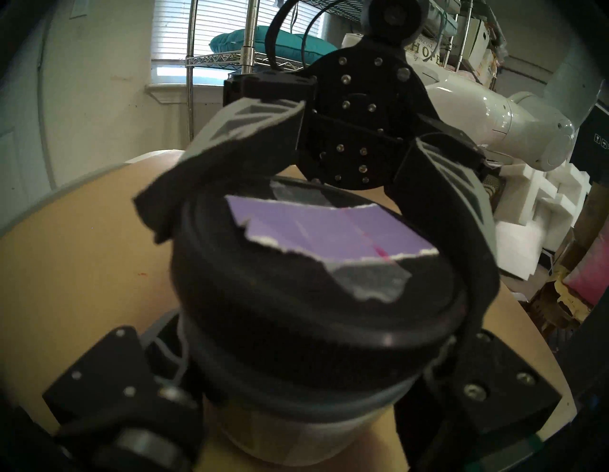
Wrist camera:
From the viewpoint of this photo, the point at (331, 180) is 0.145 meters away.
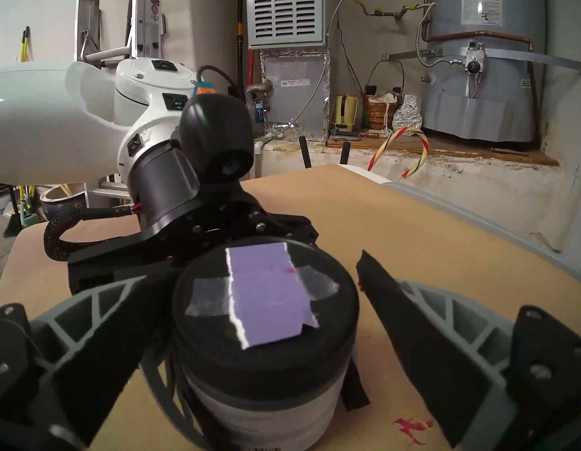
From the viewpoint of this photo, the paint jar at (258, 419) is 0.088 meters away.
